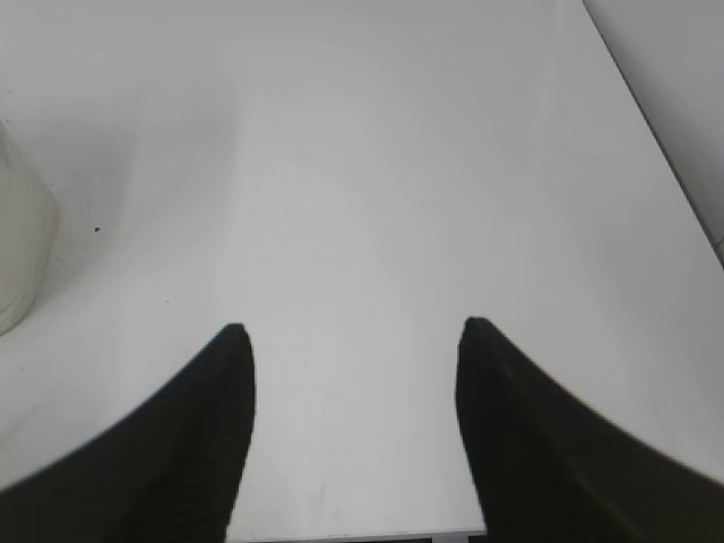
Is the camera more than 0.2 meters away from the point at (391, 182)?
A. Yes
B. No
A
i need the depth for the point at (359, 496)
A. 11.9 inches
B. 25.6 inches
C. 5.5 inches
A
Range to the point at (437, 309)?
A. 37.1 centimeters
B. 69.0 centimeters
A
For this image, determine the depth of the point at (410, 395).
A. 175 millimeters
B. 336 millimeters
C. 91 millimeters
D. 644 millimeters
B
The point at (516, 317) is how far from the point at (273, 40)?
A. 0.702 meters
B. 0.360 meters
B
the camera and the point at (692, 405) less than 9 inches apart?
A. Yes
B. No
B
